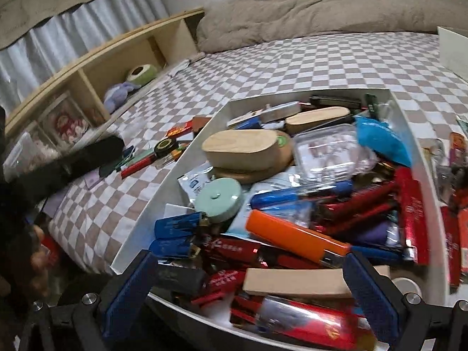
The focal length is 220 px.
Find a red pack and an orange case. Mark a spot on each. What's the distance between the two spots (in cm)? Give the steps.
Red pack: at (306, 321), depth ≈ 11.1 cm
Orange case: at (295, 238), depth ≈ 14.7 cm
Gap across the image ≈ 4.5 cm
Depth gap = 14.7 − 11.1 = 3.6 cm
Distance = √(gap across the image² + depth gap²) = √(4.5² + 3.6²) = 5.8 cm
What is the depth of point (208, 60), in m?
0.911
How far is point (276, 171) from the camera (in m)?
0.217
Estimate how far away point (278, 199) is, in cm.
17.8
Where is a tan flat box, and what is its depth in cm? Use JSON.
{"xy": [295, 285], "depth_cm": 12.7}
